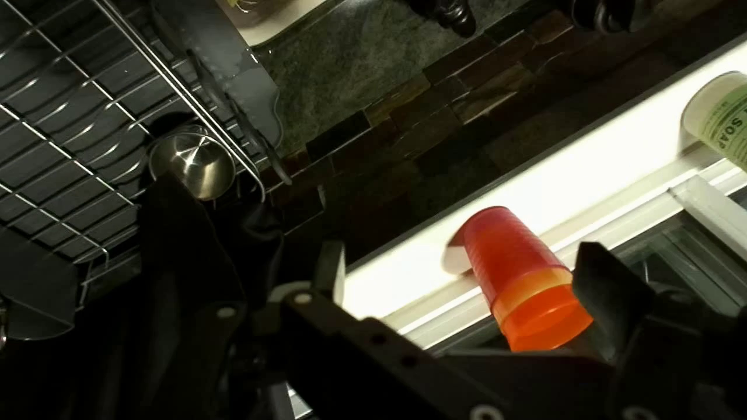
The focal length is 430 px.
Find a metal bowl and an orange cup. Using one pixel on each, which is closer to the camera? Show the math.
Metal bowl: at (188, 155), depth ≈ 50.5 cm
Orange cup: at (538, 311), depth ≈ 32.4 cm
Depths: 32.4 < 50.5
Closer: orange cup
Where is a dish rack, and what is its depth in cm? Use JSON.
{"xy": [97, 85], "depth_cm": 45.5}
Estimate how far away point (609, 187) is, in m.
0.439
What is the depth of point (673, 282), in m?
0.446
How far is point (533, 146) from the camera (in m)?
0.433
